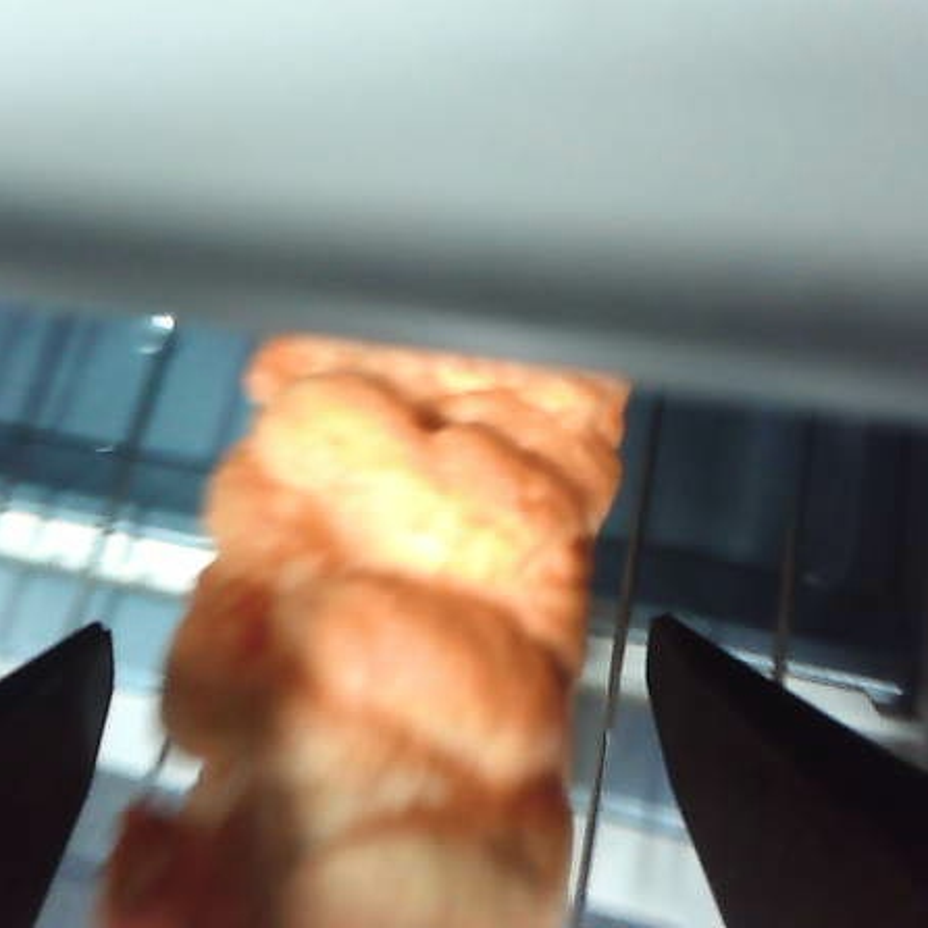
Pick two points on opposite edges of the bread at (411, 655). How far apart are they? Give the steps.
True size ≈ 4.8 cm
Edges: (177, 627), (577, 676)
Size in pixels = √((577 − 177)² + (676 − 627)²) = 403 px
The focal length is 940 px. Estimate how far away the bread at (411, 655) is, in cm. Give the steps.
Distance = focal length × true size / size in pixels = 940 × 4.8 / 403 = 11.2 cm
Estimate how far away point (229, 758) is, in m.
0.104
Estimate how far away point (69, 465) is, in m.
0.229
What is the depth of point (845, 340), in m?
0.093
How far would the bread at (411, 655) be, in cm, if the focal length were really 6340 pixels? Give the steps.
Distance = focal length × true size / size in pixels = 6340 × 4.8 / 403 = 75.5 cm
